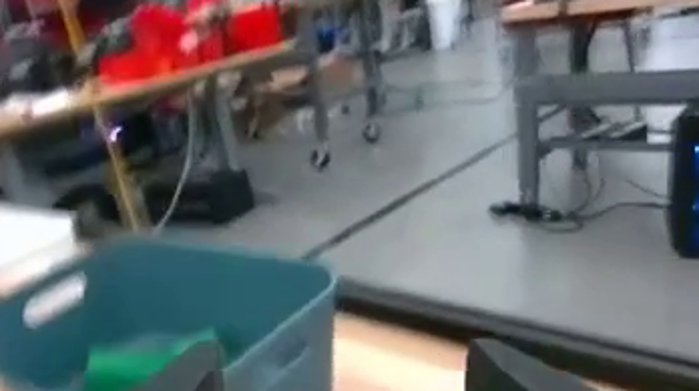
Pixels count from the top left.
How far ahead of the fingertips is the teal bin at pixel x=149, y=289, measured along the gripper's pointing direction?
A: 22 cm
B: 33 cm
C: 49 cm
B
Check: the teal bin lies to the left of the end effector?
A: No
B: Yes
B
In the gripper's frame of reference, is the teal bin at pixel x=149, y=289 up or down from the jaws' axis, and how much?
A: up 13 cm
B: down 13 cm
B
